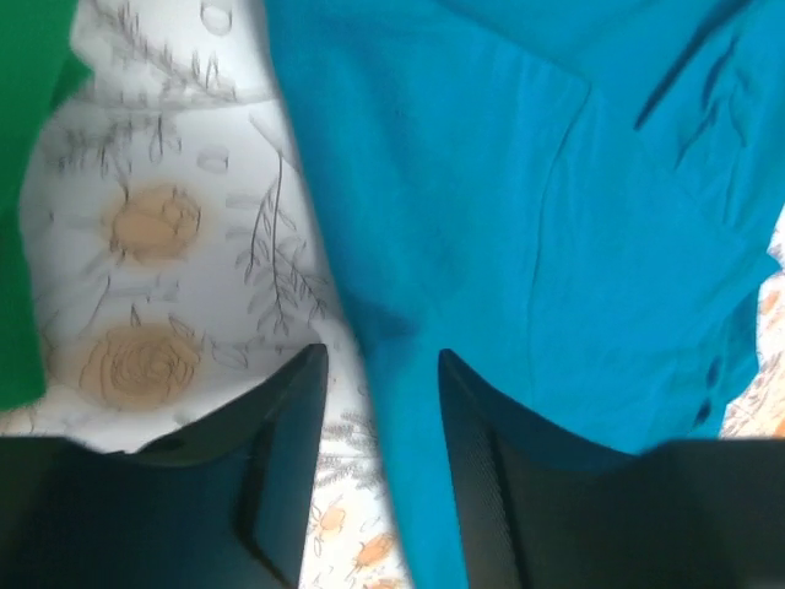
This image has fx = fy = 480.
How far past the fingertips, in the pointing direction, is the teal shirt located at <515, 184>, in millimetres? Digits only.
45

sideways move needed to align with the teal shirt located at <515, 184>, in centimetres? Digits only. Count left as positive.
-4.3

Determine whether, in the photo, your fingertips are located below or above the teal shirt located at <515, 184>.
below

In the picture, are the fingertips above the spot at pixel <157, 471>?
yes

